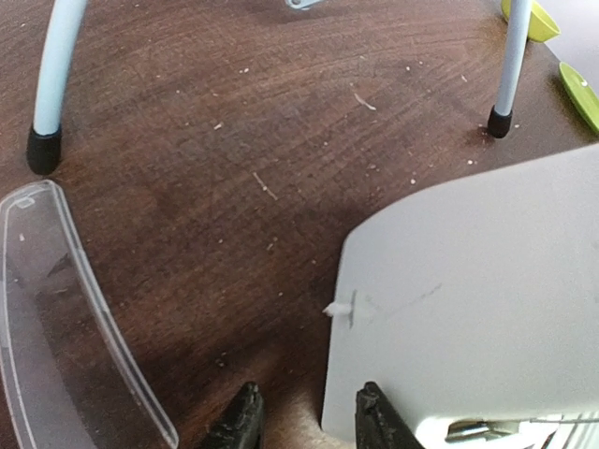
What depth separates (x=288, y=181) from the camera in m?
0.16

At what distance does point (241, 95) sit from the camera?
171 millimetres

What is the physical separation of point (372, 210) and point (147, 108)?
13.9 cm

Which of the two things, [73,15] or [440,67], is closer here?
[73,15]

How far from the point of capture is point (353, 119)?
186 mm

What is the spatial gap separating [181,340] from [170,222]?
0.06 metres

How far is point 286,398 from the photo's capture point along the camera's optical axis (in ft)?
0.42

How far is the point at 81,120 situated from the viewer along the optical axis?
0.14m

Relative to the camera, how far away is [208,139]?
0.16 metres

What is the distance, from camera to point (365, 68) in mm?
207

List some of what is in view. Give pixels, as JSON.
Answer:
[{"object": "metronome", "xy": [468, 318]}, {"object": "clear plastic cover", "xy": [56, 309]}]

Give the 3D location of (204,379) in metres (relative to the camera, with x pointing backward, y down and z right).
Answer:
(-0.121, 0.063, -0.044)

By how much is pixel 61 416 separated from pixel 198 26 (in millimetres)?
248

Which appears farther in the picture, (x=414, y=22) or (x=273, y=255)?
(x=414, y=22)

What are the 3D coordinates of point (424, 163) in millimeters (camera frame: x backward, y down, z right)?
(-190, -45, 75)

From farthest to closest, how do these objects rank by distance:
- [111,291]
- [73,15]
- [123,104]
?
[123,104]
[111,291]
[73,15]

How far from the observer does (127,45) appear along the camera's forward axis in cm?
16.3

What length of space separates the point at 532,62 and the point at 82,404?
1.885 feet
